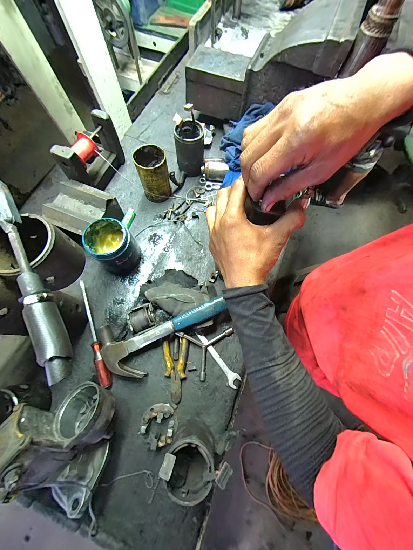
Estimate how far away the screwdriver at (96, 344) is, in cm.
42.9
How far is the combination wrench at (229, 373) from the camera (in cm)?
43.5
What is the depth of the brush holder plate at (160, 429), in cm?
38.5
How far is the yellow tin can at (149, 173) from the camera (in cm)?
50.5
